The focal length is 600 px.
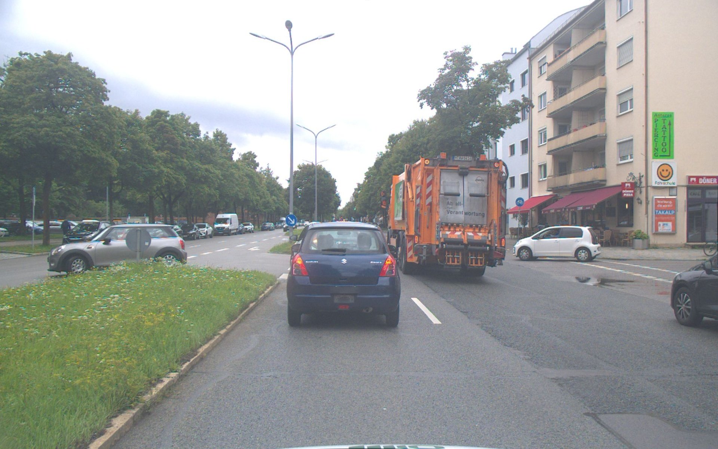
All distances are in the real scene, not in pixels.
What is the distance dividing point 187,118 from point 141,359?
5804 centimetres

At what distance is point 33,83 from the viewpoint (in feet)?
113

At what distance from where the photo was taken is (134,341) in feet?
20.0

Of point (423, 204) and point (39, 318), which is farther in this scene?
point (423, 204)

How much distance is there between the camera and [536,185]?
50596mm

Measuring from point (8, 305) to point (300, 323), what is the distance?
430cm

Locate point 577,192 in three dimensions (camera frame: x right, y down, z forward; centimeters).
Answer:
(1463, -188, 4142)

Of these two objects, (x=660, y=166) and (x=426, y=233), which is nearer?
(x=426, y=233)

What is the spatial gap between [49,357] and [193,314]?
2.39 meters

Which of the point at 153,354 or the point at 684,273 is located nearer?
the point at 153,354

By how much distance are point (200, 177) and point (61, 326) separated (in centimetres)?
5539

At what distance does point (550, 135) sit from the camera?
47.4m

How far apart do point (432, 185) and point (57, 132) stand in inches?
1020

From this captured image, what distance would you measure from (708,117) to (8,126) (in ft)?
129

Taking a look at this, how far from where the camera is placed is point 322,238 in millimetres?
8878

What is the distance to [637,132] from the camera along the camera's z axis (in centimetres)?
3390

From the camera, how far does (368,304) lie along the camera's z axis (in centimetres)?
852

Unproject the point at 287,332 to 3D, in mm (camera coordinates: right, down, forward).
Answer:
(-1091, 1483, 8455)

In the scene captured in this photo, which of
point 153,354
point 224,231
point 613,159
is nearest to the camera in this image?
point 153,354

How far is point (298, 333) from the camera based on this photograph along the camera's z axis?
8418 millimetres

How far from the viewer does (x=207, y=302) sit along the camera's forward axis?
29.2ft

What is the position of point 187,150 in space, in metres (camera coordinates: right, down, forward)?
(-16.11, -6.04, 54.92)

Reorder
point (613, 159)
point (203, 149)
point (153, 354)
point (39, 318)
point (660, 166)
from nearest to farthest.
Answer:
point (153, 354)
point (39, 318)
point (660, 166)
point (613, 159)
point (203, 149)
